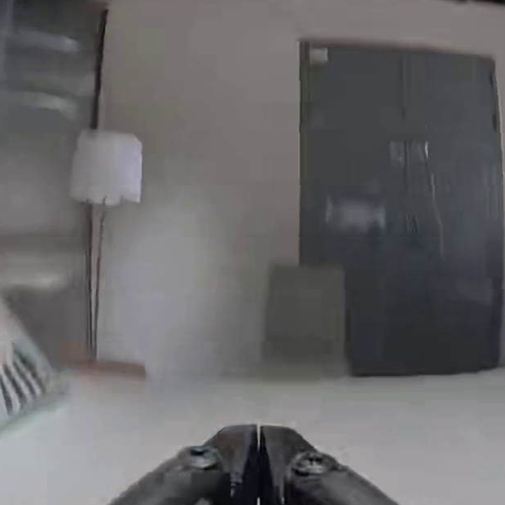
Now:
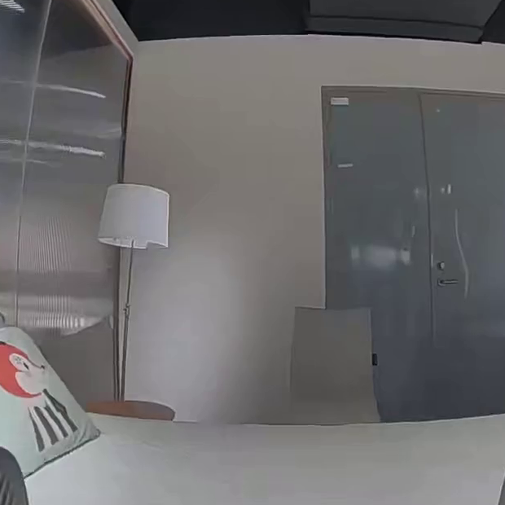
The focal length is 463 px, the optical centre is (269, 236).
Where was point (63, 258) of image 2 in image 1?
[33, 210]
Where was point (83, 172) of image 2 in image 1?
[54, 122]
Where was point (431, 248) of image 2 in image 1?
[406, 207]
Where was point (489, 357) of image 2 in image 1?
[462, 319]
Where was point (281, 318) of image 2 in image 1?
[254, 272]
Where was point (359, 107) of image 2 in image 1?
[339, 60]
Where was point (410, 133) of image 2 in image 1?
[390, 89]
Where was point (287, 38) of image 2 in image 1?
out of view
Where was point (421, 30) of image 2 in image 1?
out of view
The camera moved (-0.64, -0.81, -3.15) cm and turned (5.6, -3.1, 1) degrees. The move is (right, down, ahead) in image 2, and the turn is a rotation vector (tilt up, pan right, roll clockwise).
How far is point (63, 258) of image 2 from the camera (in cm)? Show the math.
In image 1: (33, 210)
Lens distortion: too large to triangulate
Depth ~ 221.5 cm
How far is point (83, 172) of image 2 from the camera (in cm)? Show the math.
In image 1: (54, 122)
Lens distortion: too large to triangulate
Depth ~ 247.2 cm
